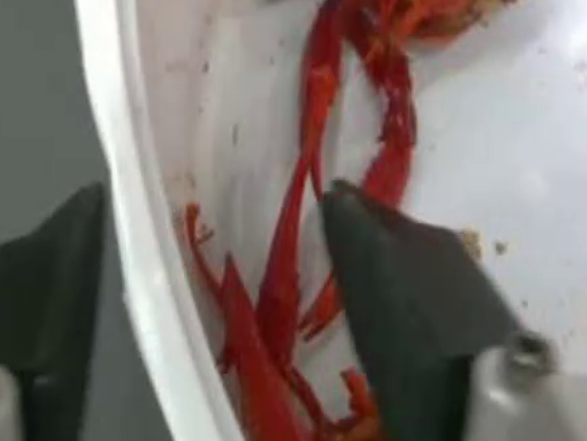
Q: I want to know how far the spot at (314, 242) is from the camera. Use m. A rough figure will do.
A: about 0.16m
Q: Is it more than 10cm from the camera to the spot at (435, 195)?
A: yes
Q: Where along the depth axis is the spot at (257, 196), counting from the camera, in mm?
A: about 157mm
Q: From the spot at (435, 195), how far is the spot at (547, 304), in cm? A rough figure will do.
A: about 3cm
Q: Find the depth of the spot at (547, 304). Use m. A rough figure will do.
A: about 0.18m
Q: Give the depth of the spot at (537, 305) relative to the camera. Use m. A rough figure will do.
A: about 0.18m
